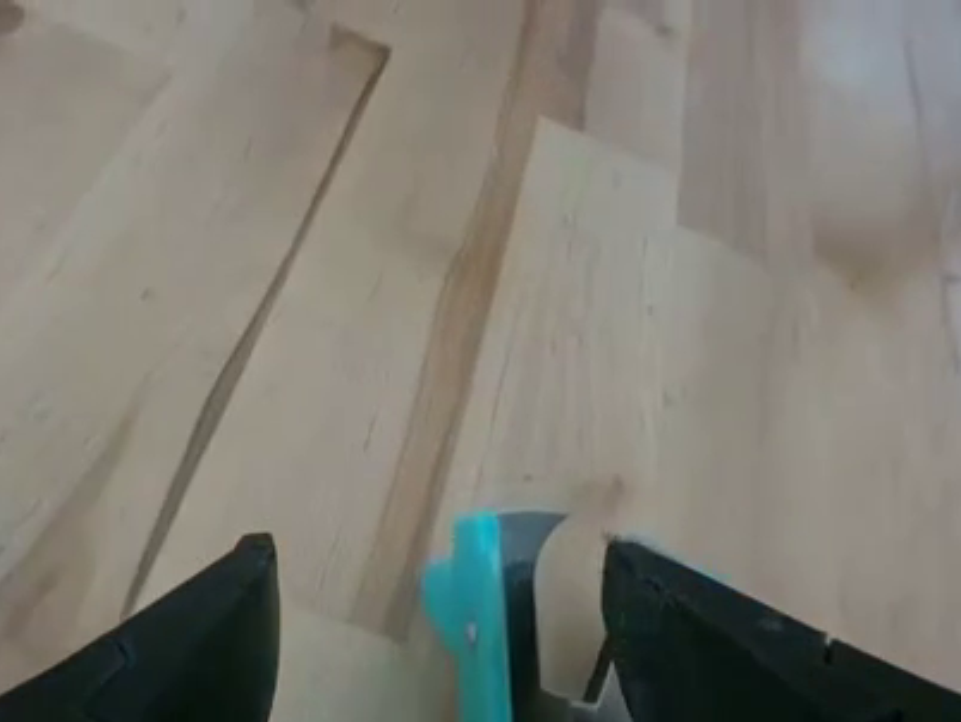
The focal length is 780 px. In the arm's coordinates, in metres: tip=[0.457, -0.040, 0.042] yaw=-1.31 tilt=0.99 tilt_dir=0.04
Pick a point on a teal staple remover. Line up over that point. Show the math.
Teal staple remover: at (476, 651)
Spot straight below the gripper: (353, 673)
Gap right in the image: about 0.017 m
Gap up in the image: about -0.001 m
Image right, in the arm's axes = (cos(yaw), sin(yaw)) = (cos(-1.31), sin(-1.31)) = (0.258, -0.966)
Image up, in the arm's axes = (-sin(yaw), cos(yaw)) = (0.966, 0.258)
Move = gap right * image right + gap up * image up = 0.017 * (0.258, -0.966) + (-0.001) * (0.966, 0.258) = (0.003, -0.017) m
Goal = tip + move = (0.457, -0.040) + (0.003, -0.017) = (0.460, -0.057) m
Distance to move = sqrt(0.003^2 + (-0.017)^2) = 0.017 m
Lined up before moving (within 0.02 m)? 0.017 < 0.02, so yes
